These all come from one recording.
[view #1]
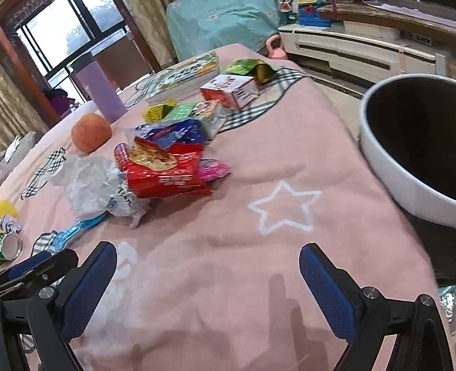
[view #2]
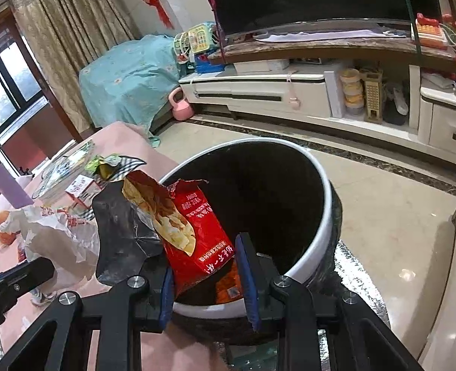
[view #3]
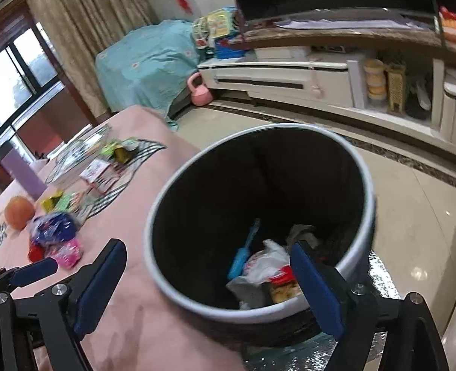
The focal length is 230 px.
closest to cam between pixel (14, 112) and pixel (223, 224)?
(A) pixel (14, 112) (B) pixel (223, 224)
B

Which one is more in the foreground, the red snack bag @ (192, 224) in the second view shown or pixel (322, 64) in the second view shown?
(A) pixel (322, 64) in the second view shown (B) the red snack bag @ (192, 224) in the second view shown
B

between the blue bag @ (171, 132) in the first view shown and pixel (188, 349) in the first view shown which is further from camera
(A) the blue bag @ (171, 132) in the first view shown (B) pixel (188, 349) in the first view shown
A

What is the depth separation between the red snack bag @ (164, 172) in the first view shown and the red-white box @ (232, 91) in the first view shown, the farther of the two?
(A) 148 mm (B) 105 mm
B

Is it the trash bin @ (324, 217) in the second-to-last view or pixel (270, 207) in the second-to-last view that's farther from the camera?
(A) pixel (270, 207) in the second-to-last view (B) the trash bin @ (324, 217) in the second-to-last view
A

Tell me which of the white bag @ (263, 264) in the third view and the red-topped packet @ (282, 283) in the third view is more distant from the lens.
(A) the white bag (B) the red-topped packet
A

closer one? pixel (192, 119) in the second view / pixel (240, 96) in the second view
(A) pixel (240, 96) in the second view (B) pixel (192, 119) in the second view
A

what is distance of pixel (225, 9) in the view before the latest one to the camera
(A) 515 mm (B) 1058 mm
B

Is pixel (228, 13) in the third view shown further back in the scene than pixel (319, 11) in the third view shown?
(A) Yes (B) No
A

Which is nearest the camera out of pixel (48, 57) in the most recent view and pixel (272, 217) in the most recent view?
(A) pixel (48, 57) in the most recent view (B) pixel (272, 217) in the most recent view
B

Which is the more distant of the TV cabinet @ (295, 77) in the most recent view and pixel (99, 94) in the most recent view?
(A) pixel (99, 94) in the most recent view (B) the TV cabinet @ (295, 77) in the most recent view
A

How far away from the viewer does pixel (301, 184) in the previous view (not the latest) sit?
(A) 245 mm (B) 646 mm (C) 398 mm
A

